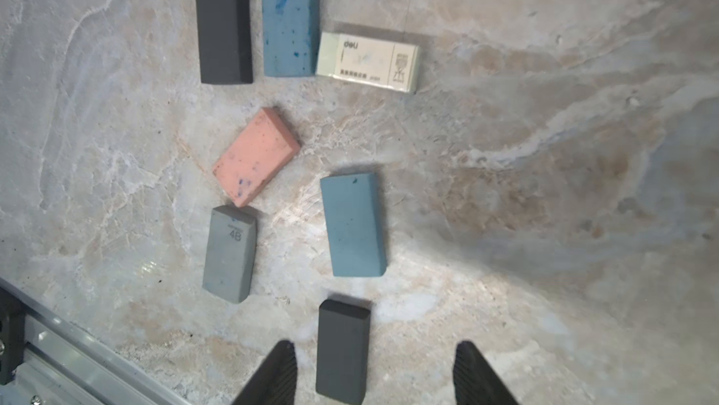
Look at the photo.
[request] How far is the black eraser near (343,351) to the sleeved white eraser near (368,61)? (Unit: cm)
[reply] 13 centimeters.
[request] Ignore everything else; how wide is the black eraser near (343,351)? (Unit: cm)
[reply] 3 centimeters.
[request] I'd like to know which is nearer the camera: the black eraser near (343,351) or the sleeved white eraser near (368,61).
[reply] The sleeved white eraser.
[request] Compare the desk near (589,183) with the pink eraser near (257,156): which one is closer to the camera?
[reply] The desk.
